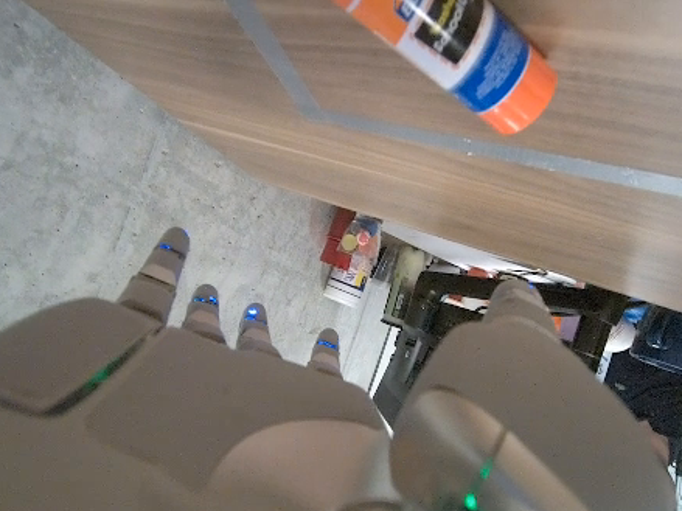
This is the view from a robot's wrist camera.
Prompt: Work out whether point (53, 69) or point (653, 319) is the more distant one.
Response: point (653, 319)

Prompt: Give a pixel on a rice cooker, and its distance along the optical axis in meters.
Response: not in this picture

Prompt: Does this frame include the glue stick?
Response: yes

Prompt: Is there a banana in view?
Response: no

